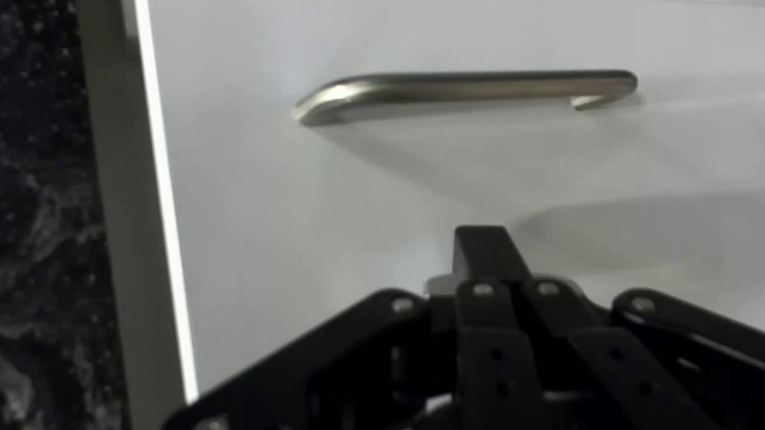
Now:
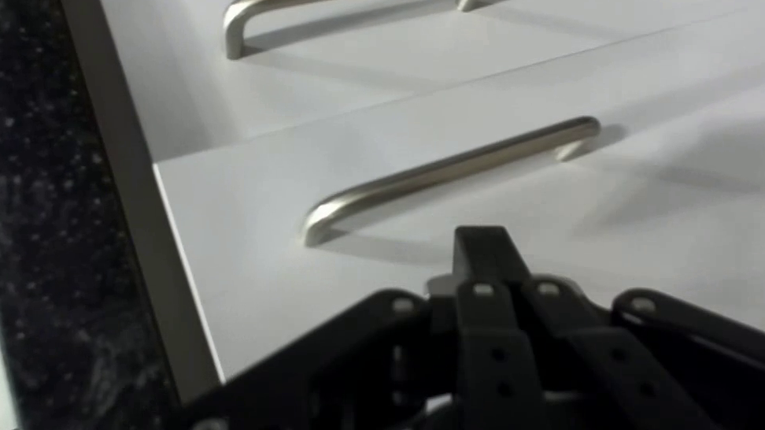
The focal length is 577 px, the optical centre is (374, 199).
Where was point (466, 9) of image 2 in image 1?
out of view
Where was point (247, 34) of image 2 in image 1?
out of view
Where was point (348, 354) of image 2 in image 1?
on the gripper
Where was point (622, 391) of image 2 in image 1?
on the gripper
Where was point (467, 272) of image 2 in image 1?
on the gripper
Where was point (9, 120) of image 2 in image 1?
out of view
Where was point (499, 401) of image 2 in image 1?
on the gripper
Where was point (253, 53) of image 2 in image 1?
out of view
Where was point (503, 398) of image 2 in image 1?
on the gripper
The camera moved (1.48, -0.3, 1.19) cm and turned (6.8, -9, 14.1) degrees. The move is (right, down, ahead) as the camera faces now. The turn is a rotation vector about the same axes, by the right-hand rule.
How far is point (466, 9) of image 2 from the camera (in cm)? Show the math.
In image 1: out of view, so can't triangulate
Estimated depth ≈ 24.5 cm
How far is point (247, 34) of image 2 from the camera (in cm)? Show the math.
In image 1: out of view, so can't triangulate
Estimated depth ≈ 21.6 cm
